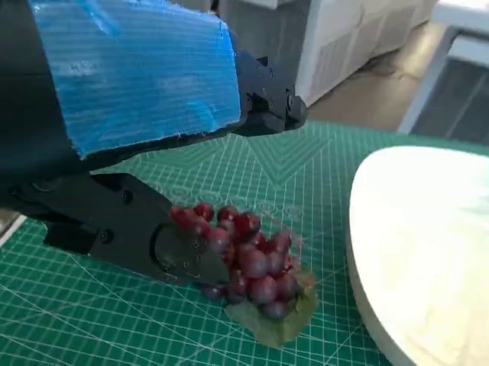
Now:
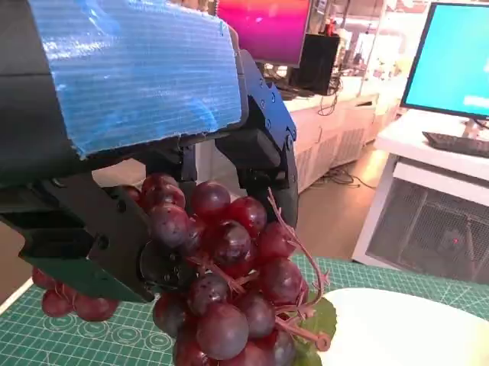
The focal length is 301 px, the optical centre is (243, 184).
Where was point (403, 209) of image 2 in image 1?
[452, 97]
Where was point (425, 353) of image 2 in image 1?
[471, 214]
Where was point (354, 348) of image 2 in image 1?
[397, 208]
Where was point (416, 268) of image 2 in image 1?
hidden
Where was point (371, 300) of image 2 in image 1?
[422, 162]
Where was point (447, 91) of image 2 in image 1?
out of view
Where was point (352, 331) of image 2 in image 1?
[398, 193]
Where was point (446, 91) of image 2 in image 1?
out of view
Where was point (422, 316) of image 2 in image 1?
[475, 179]
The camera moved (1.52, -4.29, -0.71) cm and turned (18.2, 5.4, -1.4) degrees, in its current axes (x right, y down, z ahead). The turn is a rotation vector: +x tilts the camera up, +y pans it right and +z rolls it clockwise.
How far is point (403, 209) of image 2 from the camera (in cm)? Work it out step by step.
In image 1: (452, 97)
Lens distortion: small
Without the rotation = (452, 97) rotated by (-18.2, -5.4, 1.4) degrees = (407, 201)
Parallax in y = 201 - 209 = -8 px, too small to triangulate
Depth by eye ≈ 139.4 cm
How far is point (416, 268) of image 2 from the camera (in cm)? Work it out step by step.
In image 1: hidden, so can't triangulate
Depth by eye ≈ 149.4 cm
